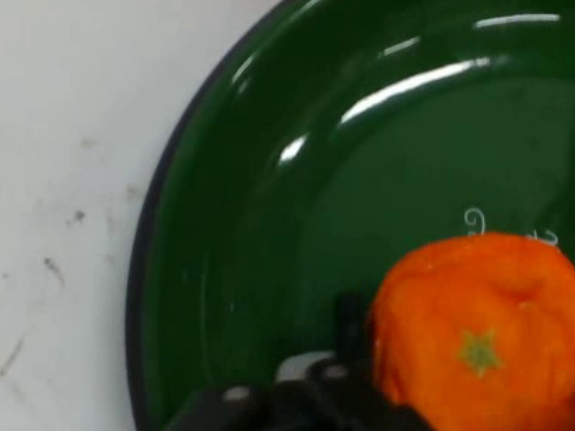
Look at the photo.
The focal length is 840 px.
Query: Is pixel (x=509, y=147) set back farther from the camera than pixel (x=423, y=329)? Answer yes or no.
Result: Yes
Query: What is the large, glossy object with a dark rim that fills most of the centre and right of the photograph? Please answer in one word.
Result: Plate
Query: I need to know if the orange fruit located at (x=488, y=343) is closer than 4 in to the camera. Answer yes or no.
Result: No
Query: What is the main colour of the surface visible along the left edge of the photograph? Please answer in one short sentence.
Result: The surface is mainly white.
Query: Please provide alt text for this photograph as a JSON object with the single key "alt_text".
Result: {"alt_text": "A rounded orange item with a green star-shaped mark rests on a glossy green plate with a dark rim, on a white surface."}
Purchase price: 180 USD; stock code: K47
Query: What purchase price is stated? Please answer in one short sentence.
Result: The stated purchase price is 180 USD.
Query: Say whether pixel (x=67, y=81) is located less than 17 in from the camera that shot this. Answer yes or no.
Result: Yes
